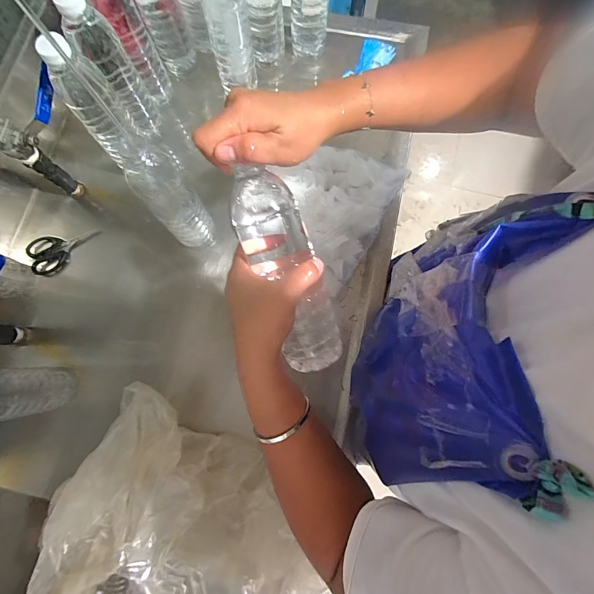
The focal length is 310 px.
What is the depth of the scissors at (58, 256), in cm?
50.6
